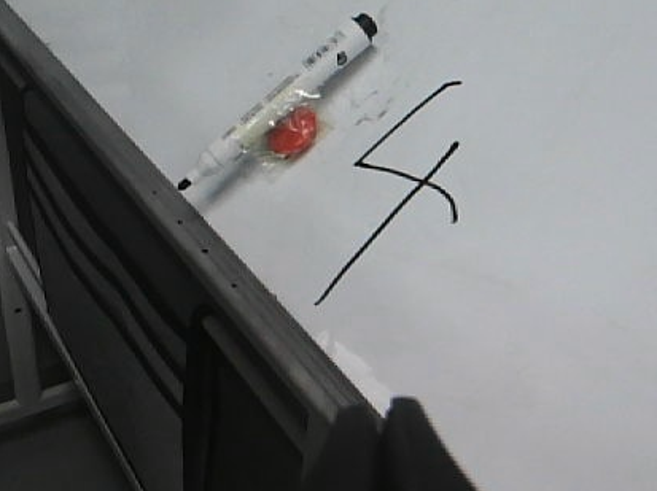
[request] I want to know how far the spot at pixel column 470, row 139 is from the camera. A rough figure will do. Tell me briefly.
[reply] Looks like 35 cm.
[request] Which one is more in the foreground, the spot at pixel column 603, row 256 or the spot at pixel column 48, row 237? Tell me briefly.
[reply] Should be the spot at pixel column 603, row 256.
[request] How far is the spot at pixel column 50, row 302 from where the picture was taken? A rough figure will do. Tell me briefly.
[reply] Close to 93 cm.
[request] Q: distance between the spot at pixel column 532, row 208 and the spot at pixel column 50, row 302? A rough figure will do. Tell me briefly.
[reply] Straight line: 73 cm.
